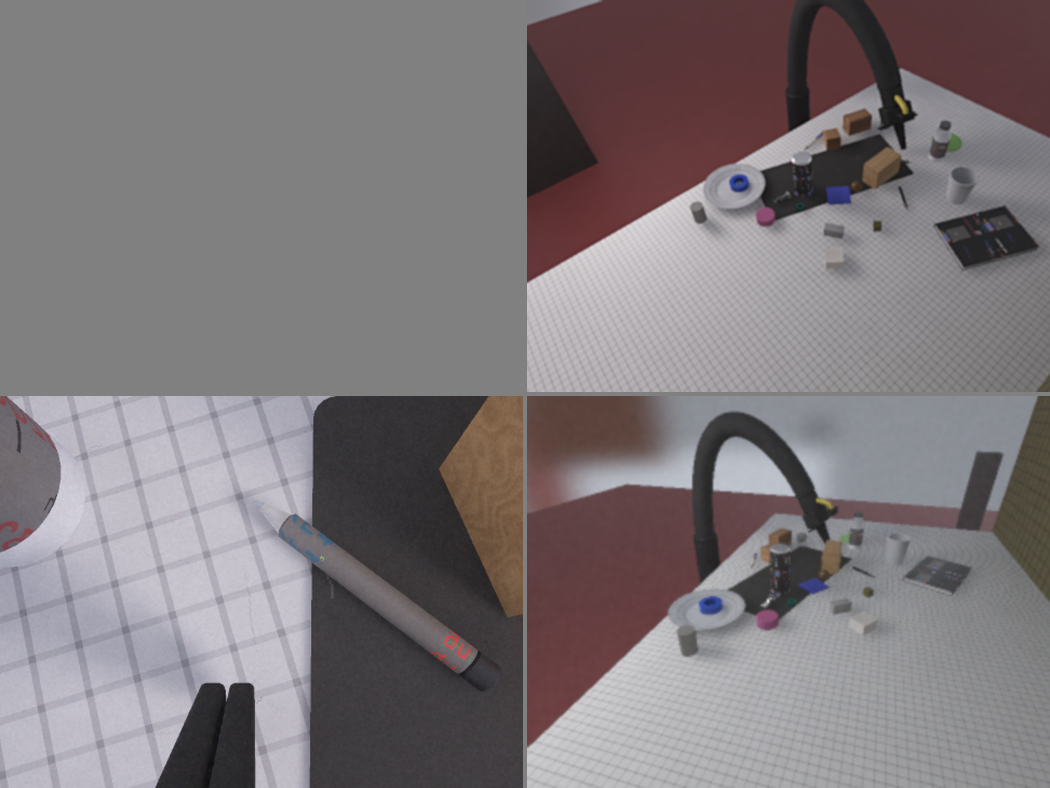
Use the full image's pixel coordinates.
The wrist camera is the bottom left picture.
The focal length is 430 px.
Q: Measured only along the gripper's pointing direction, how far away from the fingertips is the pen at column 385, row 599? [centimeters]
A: 0.8 cm.
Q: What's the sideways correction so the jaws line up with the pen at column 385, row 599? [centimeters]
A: Should be 4.4 cm to the right.
